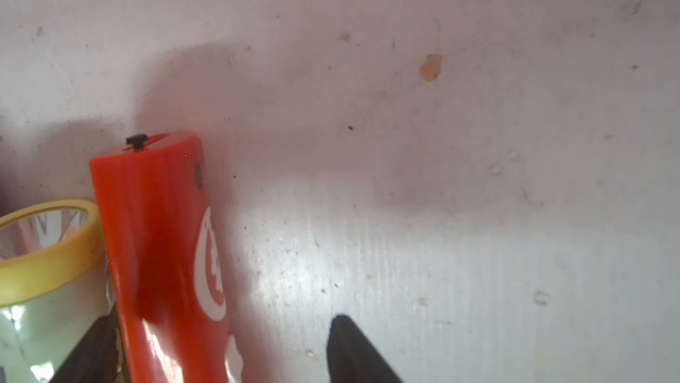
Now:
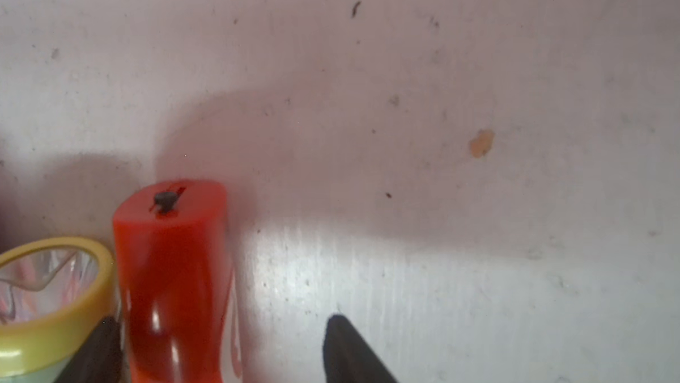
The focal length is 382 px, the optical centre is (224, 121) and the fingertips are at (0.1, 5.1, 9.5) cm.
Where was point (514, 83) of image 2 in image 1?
[455, 6]
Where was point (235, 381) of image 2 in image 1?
[215, 307]
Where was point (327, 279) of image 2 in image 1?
[302, 216]
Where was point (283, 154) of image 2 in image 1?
[249, 99]
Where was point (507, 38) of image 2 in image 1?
out of view
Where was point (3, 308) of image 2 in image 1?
[3, 253]
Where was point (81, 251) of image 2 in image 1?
[74, 210]
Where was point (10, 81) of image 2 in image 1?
[2, 62]
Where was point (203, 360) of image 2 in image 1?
[181, 285]
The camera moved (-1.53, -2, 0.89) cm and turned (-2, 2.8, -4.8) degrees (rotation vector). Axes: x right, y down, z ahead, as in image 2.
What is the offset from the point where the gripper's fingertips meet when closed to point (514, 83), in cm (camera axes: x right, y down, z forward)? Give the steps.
Match in image 1: (455, 6)
Lens distortion: small
Corrected for the turn = (455, 6) rotated by (2, -2.8, 4.8) degrees = (441, 14)
Disparity in x = 441 − 514 = -73 px
Pixels from centre = 441 − 224 = 217 px
Depth = (focal length × move right − pixels from centre × move ahead) ÷ disparity = (382 × (-1.53) − 217 × 0.89) ÷ (-73) = (-584.46 − 193.13) ÷ (-73) = -777.59 ÷ (-73) = 10.7 cm
Right of the camera = (x − centre x) × depth ÷ focal length = (514 − 224) × 10.7 ÷ 382 = 8.1 cm
Down from the camera = (y − centre y) × depth ÷ focal length = (83 − 121) × 10.7 ÷ 382 = -1.1 cm
From the fingertips = (right, down, depth) − fingertips = (8.1, -1.1, 10.7) − (0.1, 5.1, 9.5) = (8.0, -6.2, 1.2) cm
Between the fingers? no
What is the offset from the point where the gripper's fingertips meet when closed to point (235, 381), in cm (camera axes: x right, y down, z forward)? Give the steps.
Match in image 1: (215, 307)
Lens distortion: small
Corrected for the turn = (215, 307) rotated by (2, -2.8, 4.8) degrees = (182, 289)
Disparity in y = 289 − 381 = -92 px
Pixels from centre = 289 − 121 = 168 px
Depth = (focal length × move down − pixels from centre × move ahead) ÷ disparity = (382 × (-2) − 168 × 0.89) ÷ (-92) = (-764 − 149.52) ÷ (-92) = -913.52 ÷ (-92) = 9.9 cm
Right of the camera ≈ 0.3 cm
Down from the camera ≈ 6.3 cm
From the fingertips = (right, down, depth) − fingertips = (0.3, 6.3, 9.9) − (0.1, 5.1, 9.5) = (0.2, 1.2, 0.4) cm
Between the fingers? maybe
